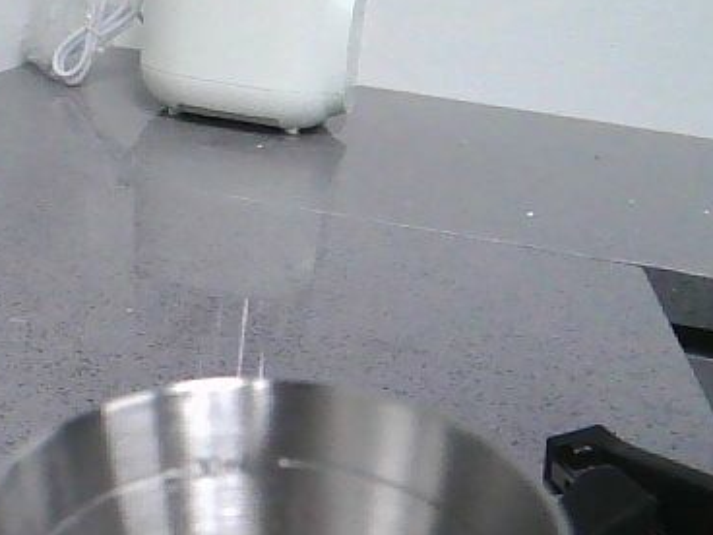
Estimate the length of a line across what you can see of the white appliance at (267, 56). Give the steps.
True size ≈ 20.8 cm
Edge pixels: (142, 56), (357, 56)
Size in pixels = 357 - 142 = 215 px
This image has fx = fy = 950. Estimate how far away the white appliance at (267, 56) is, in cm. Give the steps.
Depth = focal length · true size / size in pixels = 950 · 20.8 / 215 = 91.9 cm
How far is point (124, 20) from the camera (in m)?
1.062
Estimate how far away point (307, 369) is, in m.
0.477
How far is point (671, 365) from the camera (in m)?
0.537
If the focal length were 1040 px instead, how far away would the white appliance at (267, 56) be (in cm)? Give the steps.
Depth = focal length · true size / size in pixels = 1040 · 20.8 / 215 = 100.6 cm
